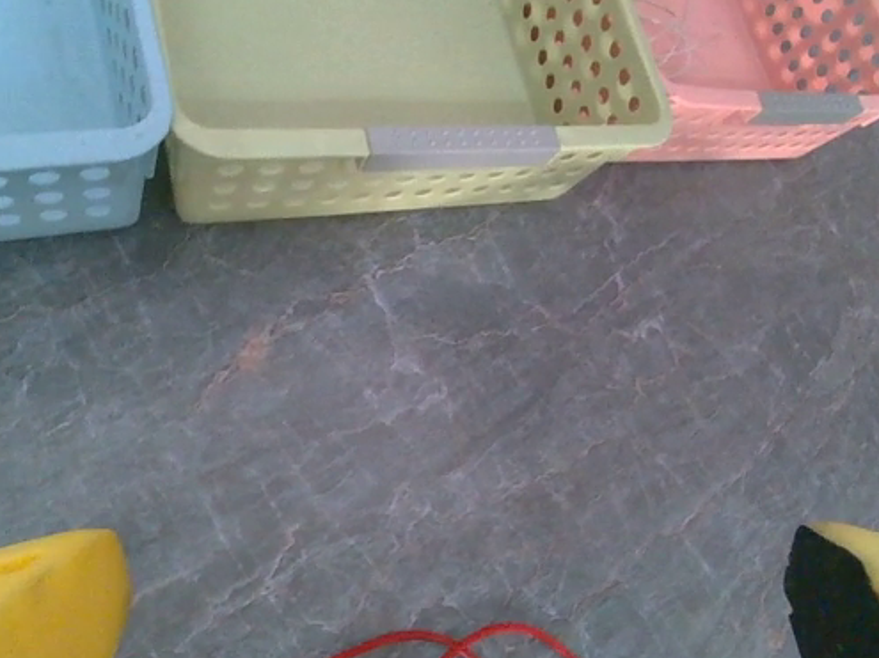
the yellow basket @ (391, 43) fingertip range - 32 cm
depth to the blue basket @ (29, 107) - 28 cm
the blue basket @ (29, 107) offset from gripper (L/R) - left 17 cm
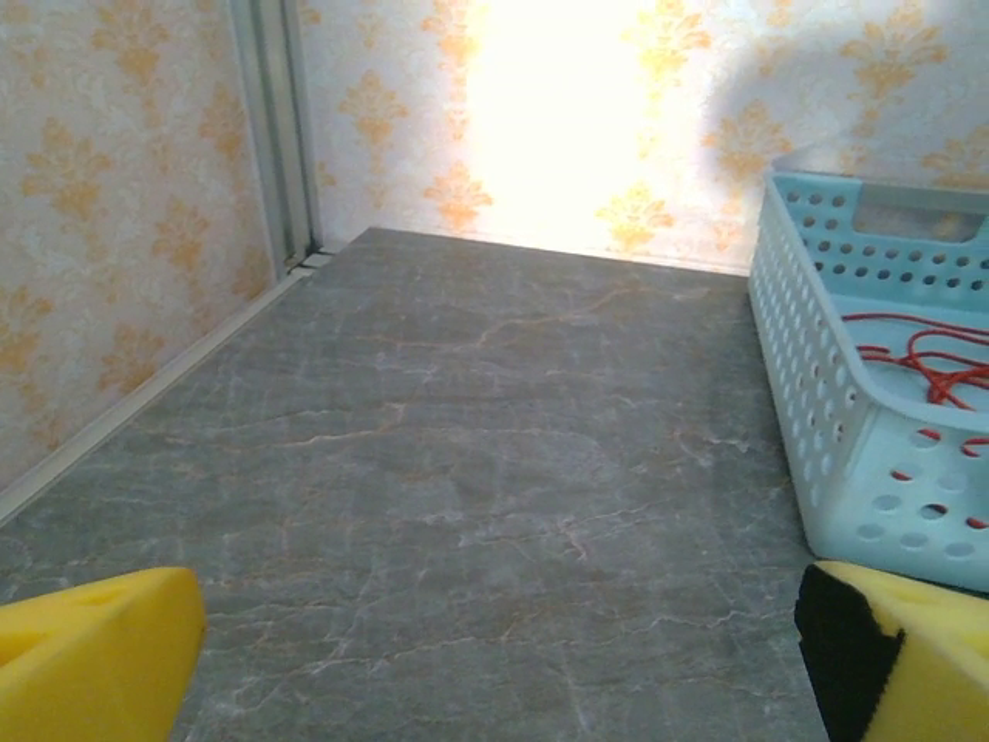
the perforated blue plastic basket @ (890, 475) fingertip range - 17 cm
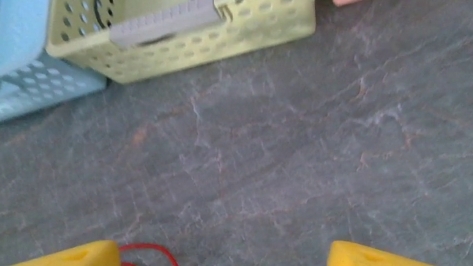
the blue basket @ (16, 80) fingertip range - 27 cm
